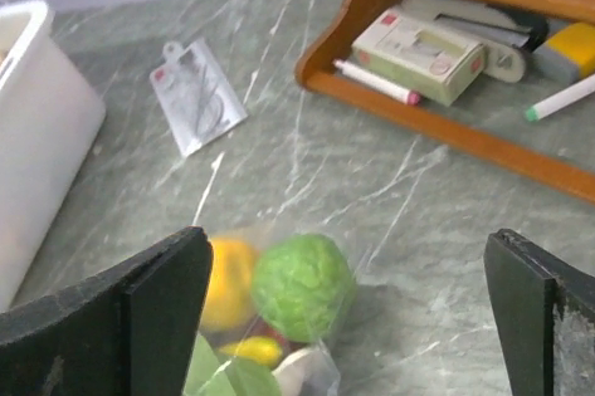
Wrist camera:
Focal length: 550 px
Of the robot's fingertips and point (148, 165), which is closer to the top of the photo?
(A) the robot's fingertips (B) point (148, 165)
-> (B)
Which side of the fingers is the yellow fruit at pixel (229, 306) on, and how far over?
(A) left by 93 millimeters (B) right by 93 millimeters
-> (A)
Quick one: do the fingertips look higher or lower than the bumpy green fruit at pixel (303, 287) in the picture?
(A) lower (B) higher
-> (B)
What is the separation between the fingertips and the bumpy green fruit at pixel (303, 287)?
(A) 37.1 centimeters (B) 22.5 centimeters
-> (B)
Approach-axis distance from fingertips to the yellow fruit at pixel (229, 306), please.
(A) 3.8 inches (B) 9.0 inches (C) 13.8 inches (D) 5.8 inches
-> (A)
